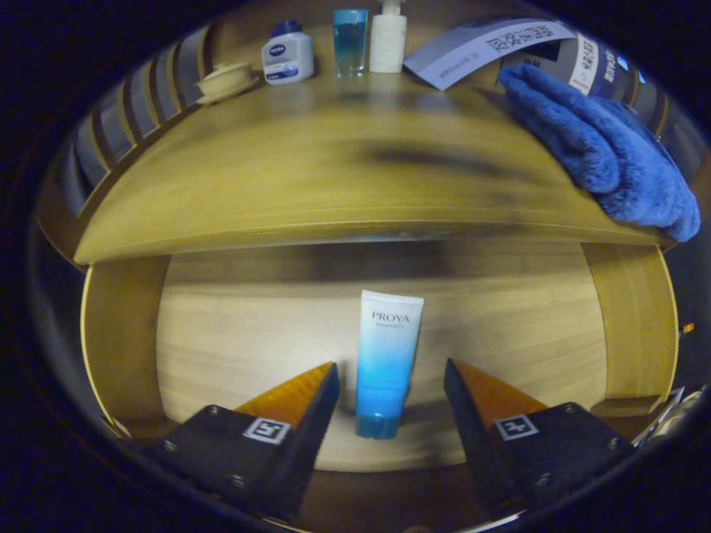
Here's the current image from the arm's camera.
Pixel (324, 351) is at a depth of 181 millimetres.
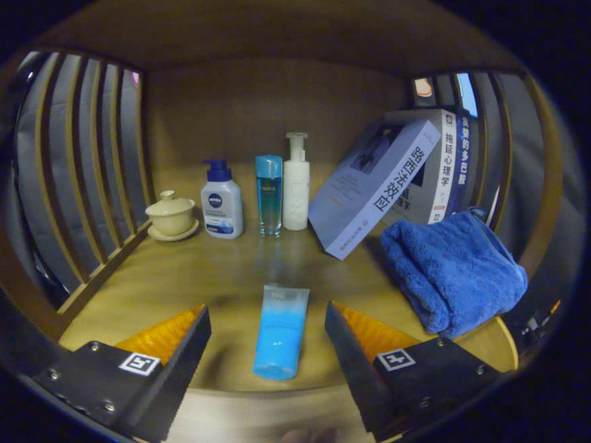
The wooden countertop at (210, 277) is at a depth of 244 millimetres.
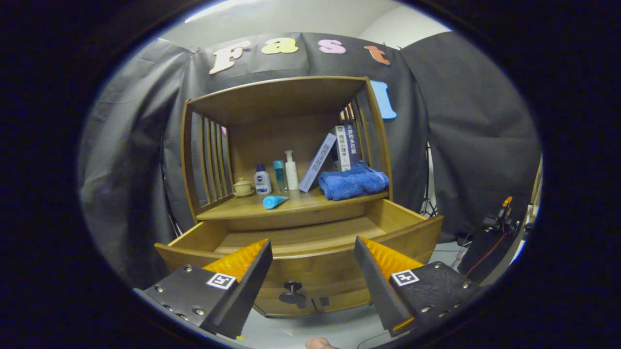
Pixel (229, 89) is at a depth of 327 millimetres.
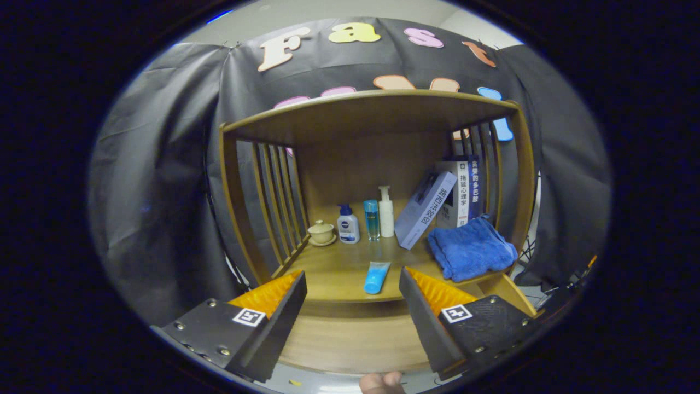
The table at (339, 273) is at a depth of 385 millimetres.
